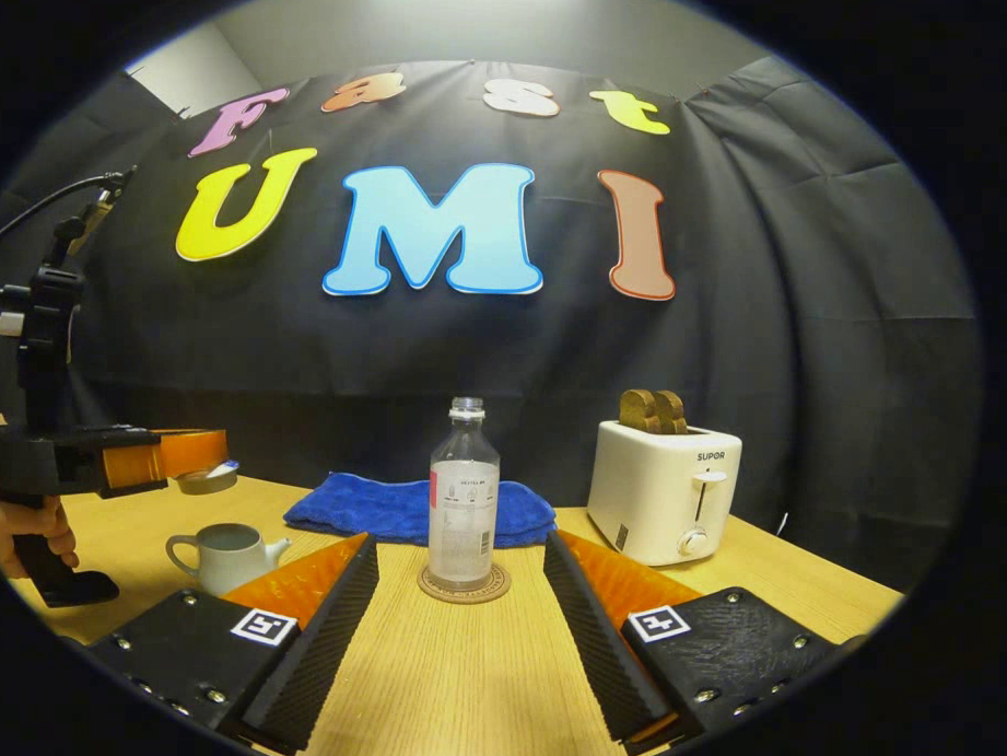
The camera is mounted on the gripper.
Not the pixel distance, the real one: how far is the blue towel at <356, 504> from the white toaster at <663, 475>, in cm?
around 37.0 centimetres
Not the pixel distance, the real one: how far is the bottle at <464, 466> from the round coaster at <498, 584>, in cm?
around 15.2 centimetres
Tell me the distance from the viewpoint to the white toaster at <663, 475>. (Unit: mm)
around 280 millimetres
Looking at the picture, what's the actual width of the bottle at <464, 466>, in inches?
around 2.1 inches
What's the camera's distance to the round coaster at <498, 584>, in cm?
around 28.8 centimetres
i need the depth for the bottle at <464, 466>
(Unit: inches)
around 10.4 inches
